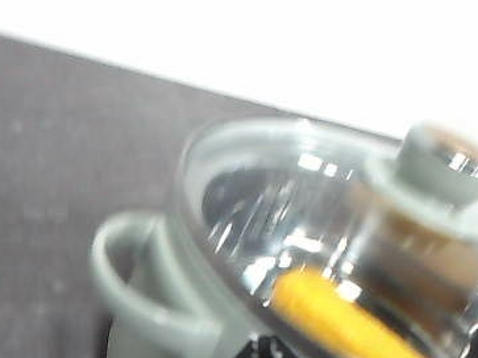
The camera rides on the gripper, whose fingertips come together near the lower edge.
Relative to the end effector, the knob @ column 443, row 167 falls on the right.
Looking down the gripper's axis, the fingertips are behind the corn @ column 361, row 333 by seventeen centimetres.
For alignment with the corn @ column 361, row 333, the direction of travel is right.
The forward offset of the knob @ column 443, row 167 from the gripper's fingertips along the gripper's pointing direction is fourteen centimetres.
